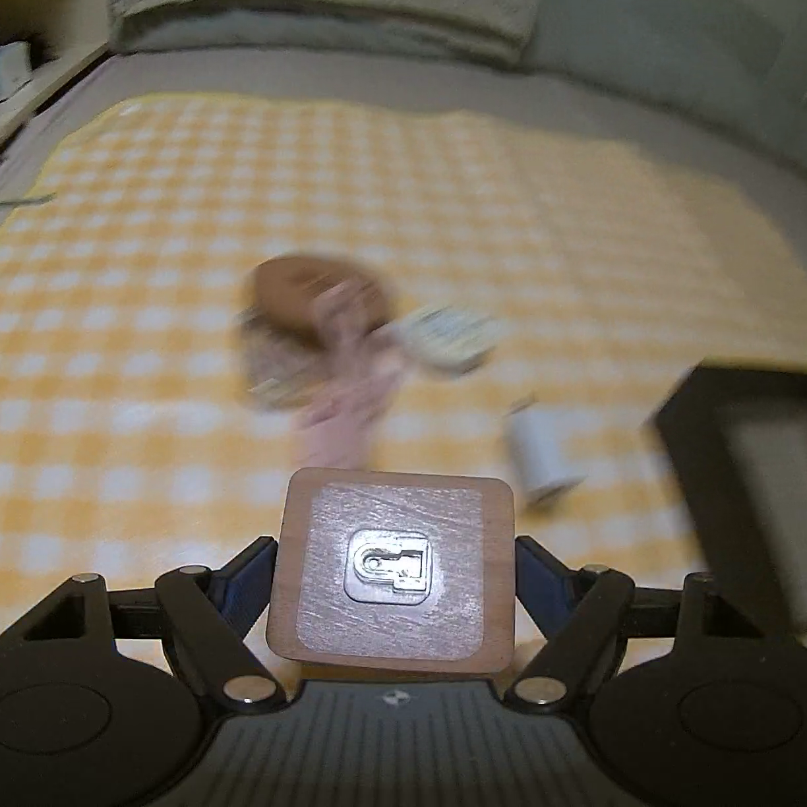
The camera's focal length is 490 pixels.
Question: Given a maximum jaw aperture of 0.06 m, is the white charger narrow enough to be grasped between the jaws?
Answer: yes

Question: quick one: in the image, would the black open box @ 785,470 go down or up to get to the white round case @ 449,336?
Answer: up

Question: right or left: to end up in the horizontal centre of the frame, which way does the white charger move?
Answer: left

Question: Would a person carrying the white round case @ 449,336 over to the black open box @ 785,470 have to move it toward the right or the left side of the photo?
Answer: right

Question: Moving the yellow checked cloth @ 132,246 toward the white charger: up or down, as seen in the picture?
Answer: down

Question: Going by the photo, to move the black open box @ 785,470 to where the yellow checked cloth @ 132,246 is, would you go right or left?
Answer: left

